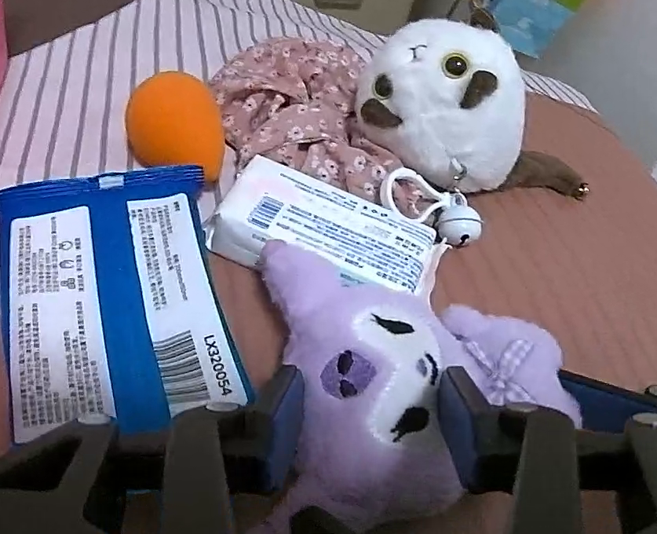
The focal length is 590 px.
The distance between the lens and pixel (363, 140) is 25 cm.
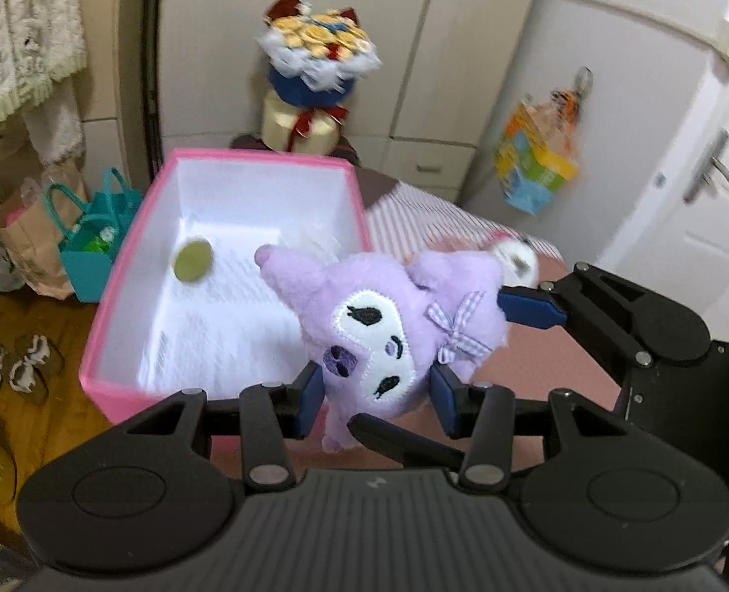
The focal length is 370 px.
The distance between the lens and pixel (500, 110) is 106 cm.
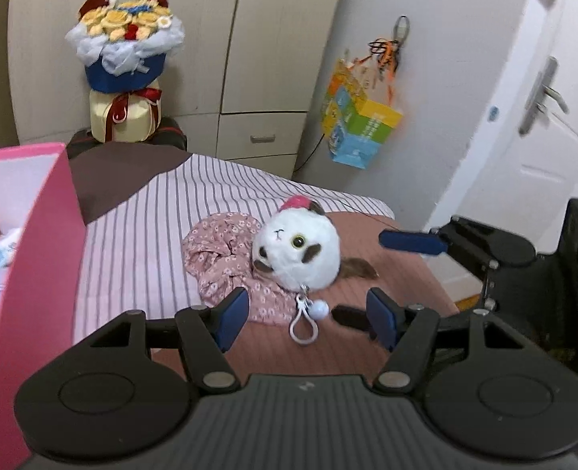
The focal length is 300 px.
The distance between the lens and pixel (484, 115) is 46 cm.
